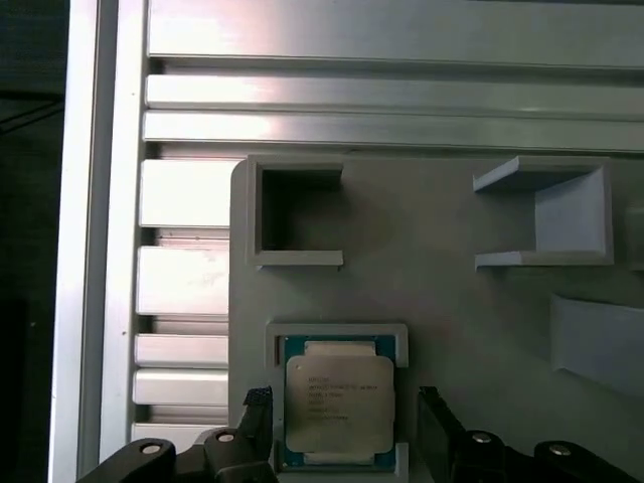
- depth from camera for the surface at column 368, row 59
Tell me briefly.
- Somewhere near 18.5 cm.
- Please determine how far apart the cpu at pixel column 339, row 406 and the surface at column 44, row 352 are. Tell me briefly.
- Close to 112.6 cm.
- Please compare the cpu at pixel column 339, row 406 and the surface at column 50, row 214 and say which is nearer to the camera. Tell me briefly.
- The cpu at pixel column 339, row 406 is closest.
- Which has the larger depth value, the surface at column 44, row 352 or the surface at column 249, row 288? Tell me briefly.
- The surface at column 44, row 352 is deeper.
- Depth of the surface at column 409, row 343 from the viewer? Tell me briefly.
- 17.3 cm or so.
- How much distance lies between the surface at column 249, row 288 and the surface at column 368, row 59, point to point? Tell me briefly.
- ~11.9 cm
